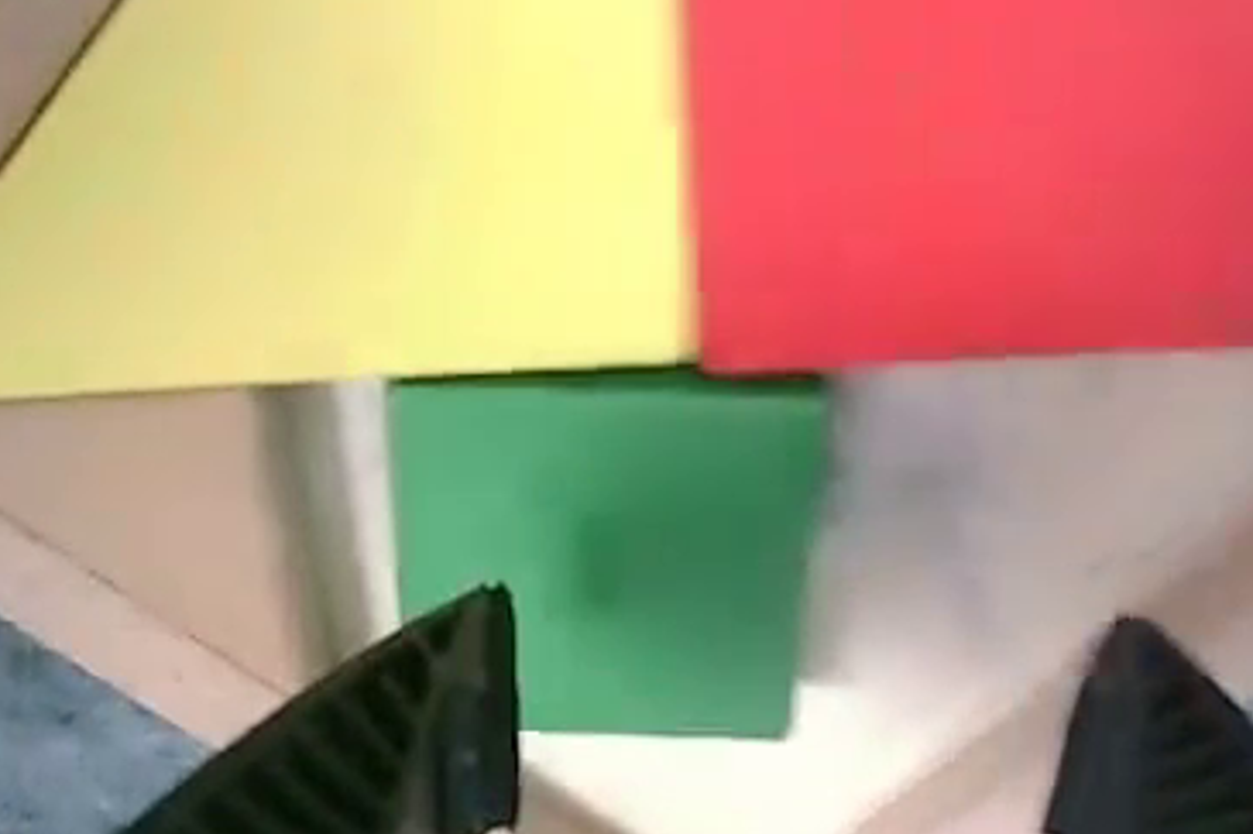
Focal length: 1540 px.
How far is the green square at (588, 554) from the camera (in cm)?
13.2
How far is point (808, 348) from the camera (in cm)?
12.3
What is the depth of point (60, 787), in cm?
15.9
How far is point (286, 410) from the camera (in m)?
0.130
